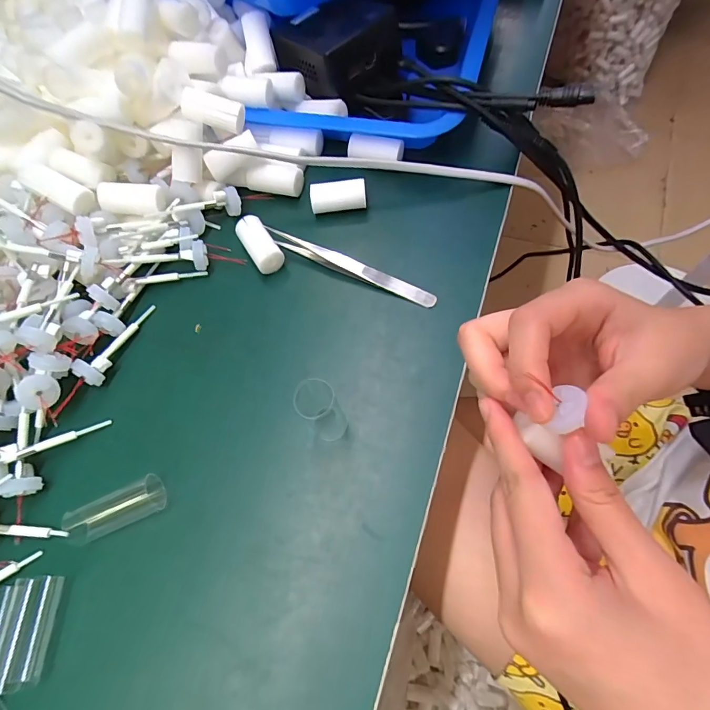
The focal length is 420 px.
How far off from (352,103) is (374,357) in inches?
8.15

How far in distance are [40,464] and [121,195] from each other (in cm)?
18.5

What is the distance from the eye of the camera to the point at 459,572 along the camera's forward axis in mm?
336

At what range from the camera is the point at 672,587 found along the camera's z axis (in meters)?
0.139

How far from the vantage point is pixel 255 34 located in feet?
1.074

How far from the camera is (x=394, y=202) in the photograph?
12.51 inches

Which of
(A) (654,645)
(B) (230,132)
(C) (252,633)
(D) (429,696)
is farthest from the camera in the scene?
(D) (429,696)

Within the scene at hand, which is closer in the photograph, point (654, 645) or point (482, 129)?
point (654, 645)

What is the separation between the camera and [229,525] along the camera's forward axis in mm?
233

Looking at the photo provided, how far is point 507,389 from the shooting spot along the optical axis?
0.182 meters

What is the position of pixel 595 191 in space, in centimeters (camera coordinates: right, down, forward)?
(77.1, -52.4, 134.5)

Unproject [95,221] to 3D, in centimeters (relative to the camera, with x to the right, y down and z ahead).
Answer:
(-17.3, -8.9, 27.9)

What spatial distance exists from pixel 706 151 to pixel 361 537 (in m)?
1.713

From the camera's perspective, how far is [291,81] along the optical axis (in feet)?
1.064

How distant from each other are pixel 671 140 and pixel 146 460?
1722mm

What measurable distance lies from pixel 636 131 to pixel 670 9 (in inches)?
15.18

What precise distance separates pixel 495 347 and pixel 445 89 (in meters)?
0.213

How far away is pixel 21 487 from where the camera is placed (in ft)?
0.788

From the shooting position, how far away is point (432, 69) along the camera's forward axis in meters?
0.368

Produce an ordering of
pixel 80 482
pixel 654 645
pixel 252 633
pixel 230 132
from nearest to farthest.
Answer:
1. pixel 654 645
2. pixel 252 633
3. pixel 80 482
4. pixel 230 132

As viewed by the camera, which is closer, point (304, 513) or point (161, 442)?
point (304, 513)

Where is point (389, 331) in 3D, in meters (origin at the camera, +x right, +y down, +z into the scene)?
(0.023, -0.016, 0.271)

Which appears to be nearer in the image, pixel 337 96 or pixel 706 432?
pixel 706 432
